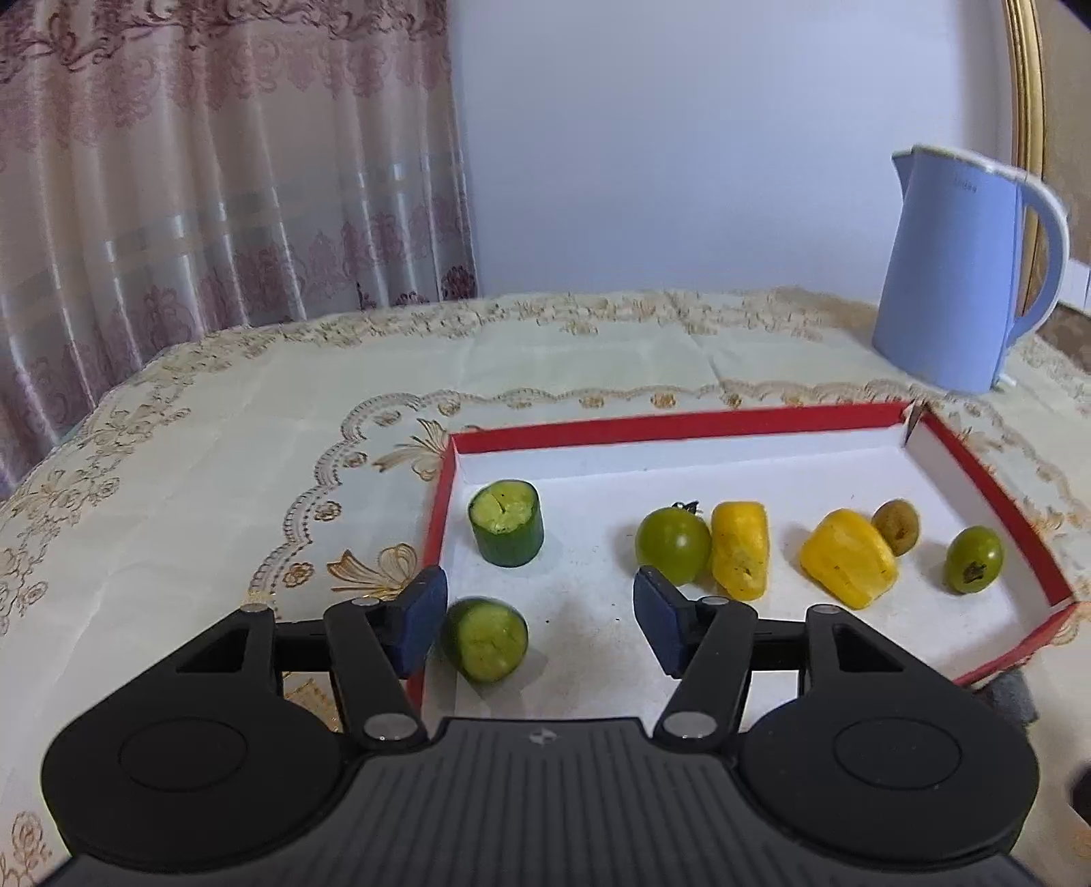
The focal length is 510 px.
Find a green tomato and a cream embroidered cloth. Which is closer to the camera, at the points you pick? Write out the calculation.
Green tomato: pixel (672, 537), depth: about 21.2 cm
Cream embroidered cloth: pixel (191, 500), depth: about 29.8 cm
Compare the depths: 21.2 < 29.8
Closer to the camera: green tomato
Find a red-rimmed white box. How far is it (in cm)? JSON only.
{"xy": [600, 475], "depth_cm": 29.4}
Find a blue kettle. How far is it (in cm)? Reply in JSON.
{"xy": [948, 325], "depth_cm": 35.4}
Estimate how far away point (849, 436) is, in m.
0.293
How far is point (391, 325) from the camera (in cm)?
52.5
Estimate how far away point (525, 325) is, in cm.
49.5
